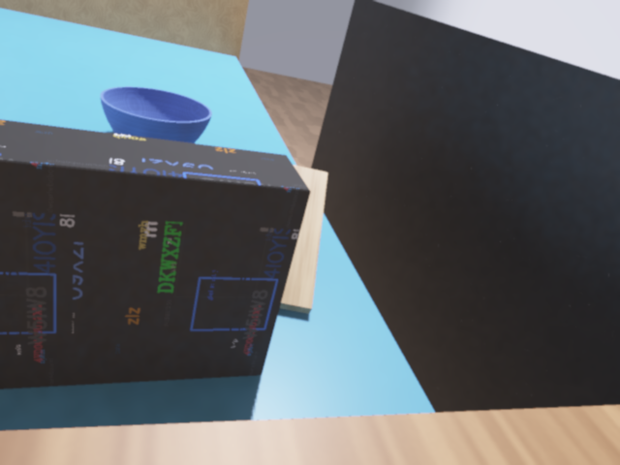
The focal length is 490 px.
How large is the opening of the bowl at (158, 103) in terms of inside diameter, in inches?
6.0
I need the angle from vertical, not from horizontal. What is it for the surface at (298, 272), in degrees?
60
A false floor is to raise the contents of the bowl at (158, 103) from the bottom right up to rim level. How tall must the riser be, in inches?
2.6
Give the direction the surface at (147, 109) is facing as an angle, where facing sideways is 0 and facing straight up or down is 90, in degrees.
26
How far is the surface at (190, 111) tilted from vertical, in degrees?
20
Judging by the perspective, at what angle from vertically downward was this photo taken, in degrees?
63
